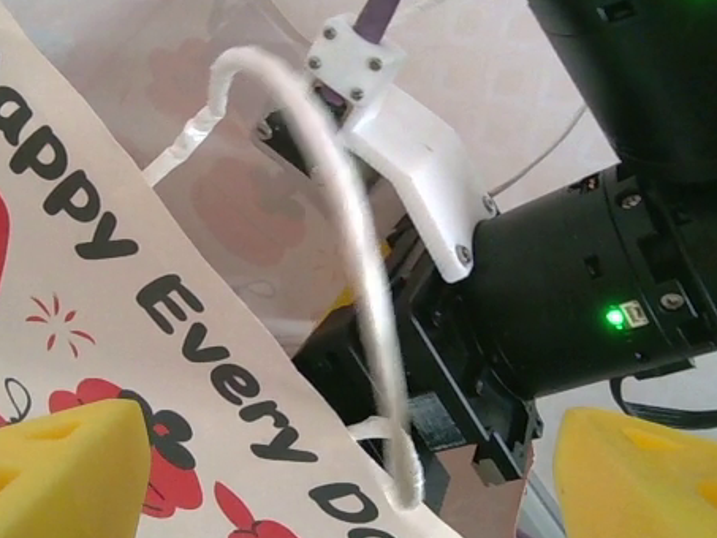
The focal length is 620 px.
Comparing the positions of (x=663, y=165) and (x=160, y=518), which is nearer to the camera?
(x=663, y=165)

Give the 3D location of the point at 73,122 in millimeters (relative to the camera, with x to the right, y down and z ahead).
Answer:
(-68, -35, 144)

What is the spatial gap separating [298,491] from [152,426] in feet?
0.16

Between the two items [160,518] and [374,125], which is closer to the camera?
[374,125]

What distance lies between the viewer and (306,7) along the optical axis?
625 mm

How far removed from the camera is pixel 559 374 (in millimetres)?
169

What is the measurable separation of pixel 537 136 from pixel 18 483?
22.78 inches

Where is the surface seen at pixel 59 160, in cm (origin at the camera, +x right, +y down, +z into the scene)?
(-7.4, -2.7, 15.0)

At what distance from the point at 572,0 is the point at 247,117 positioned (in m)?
0.17

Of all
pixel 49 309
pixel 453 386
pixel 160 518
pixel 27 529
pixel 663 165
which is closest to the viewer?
pixel 27 529

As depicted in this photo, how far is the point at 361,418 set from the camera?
166 mm

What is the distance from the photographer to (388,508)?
16.9 cm

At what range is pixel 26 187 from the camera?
15.8 cm

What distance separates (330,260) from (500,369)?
117 mm

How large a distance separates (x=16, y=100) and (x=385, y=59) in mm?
92

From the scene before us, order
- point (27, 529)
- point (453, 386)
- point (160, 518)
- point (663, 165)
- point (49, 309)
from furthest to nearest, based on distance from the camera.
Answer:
point (160, 518)
point (49, 309)
point (453, 386)
point (663, 165)
point (27, 529)

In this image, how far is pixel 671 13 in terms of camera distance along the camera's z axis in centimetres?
10.6

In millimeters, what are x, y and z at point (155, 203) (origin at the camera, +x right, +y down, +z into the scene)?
(-49, -16, 148)

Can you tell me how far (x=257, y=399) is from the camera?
0.17m

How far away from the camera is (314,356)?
0.530 ft

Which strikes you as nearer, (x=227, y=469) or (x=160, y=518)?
(x=227, y=469)

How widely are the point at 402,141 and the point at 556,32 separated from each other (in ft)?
0.19

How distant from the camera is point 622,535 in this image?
7.5 cm
